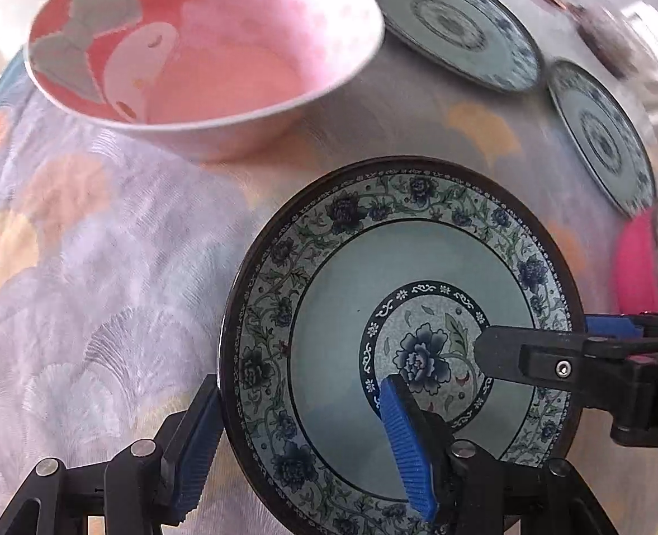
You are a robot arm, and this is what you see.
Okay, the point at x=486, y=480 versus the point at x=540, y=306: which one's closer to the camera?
the point at x=486, y=480

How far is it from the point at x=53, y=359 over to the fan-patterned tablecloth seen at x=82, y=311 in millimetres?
28 mm

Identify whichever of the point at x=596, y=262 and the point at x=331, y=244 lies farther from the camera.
the point at x=596, y=262

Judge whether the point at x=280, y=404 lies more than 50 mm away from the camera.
yes

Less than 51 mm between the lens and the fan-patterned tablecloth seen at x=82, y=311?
no

